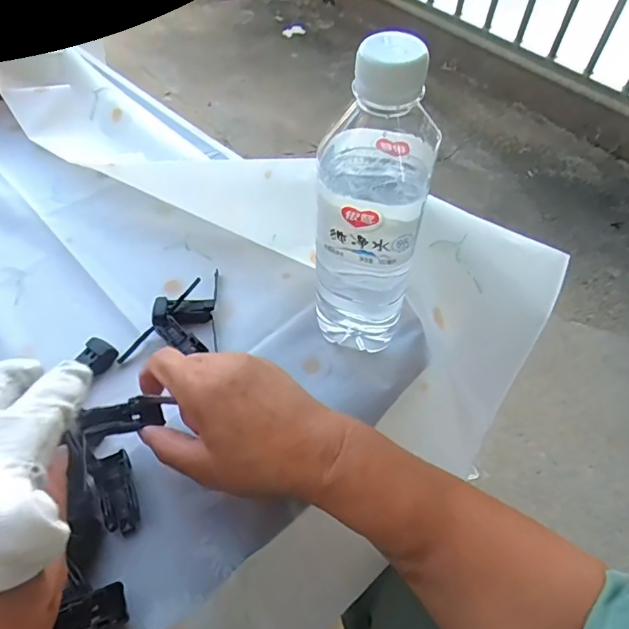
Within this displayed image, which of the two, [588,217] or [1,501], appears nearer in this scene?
[1,501]

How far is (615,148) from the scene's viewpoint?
1.479 m

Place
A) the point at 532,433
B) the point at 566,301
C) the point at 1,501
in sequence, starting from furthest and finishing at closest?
the point at 566,301
the point at 532,433
the point at 1,501

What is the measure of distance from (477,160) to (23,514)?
1.486 m

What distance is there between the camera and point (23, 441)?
0.633 ft

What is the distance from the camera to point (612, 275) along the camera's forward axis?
3.891 ft

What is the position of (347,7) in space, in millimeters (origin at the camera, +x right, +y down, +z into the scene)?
(128, -1176, 1903)

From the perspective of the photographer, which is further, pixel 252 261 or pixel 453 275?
pixel 252 261

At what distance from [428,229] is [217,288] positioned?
0.613 ft

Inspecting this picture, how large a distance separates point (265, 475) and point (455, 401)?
0.141 metres

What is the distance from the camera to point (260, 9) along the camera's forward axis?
1.968 metres

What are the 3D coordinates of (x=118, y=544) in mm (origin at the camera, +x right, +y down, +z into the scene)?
(-117, 138, 297)

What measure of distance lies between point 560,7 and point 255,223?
1904 millimetres

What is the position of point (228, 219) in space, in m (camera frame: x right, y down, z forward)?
(-0.077, -0.085, 0.444)

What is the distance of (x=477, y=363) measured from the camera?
31.2cm

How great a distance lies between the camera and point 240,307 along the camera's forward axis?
403 millimetres

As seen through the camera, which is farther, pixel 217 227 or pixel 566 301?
pixel 566 301

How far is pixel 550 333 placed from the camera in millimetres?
1013

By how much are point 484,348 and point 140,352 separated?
0.803 ft

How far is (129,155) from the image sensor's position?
499 millimetres

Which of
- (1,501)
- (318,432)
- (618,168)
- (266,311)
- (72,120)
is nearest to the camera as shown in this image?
(1,501)

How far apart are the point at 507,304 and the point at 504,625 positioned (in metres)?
0.170

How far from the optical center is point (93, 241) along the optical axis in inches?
17.10
